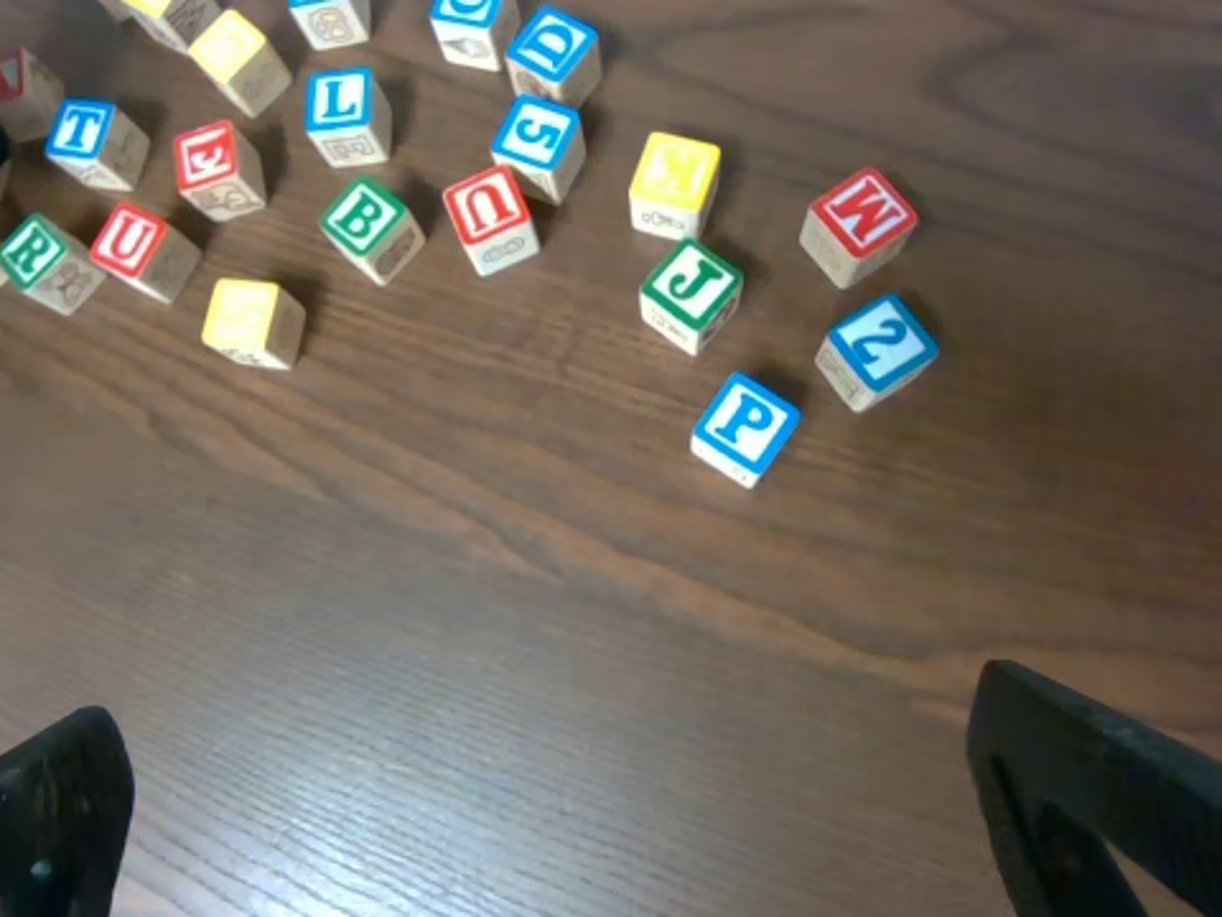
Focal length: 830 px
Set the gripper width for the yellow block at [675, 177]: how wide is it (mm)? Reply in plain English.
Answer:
To fit around the yellow block at [675, 177], the fingers should spread 31 millimetres.
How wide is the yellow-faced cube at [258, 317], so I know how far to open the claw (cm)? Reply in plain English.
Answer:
The yellow-faced cube at [258, 317] is roughly 3.9 centimetres across.
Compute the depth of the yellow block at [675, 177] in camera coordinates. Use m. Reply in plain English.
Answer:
Seen from the camera, the yellow block at [675, 177] lies at a depth of 0.333 metres.
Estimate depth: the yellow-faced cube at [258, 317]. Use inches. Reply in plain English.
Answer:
From the lens, the yellow-faced cube at [258, 317] is about 13.9 inches away.
